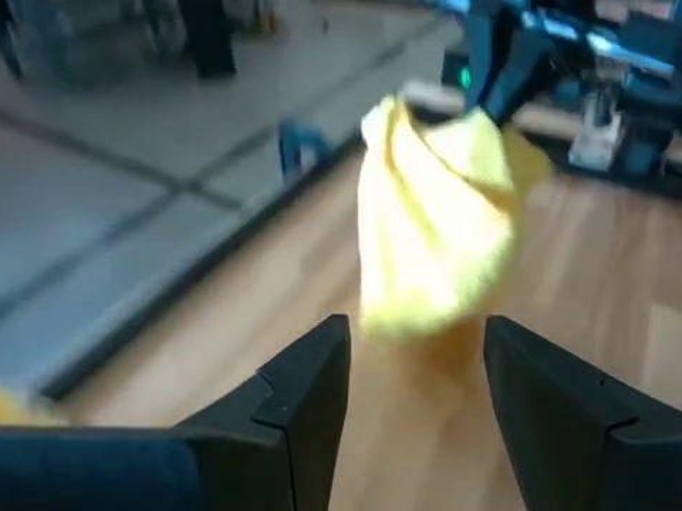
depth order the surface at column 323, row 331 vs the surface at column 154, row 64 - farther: the surface at column 154, row 64
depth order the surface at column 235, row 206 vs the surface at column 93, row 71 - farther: the surface at column 93, row 71
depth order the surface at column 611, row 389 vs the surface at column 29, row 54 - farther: the surface at column 29, row 54
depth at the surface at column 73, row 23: 3.3 metres
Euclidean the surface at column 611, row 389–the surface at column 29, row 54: 4.1 metres
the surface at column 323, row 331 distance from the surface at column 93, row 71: 3.9 metres
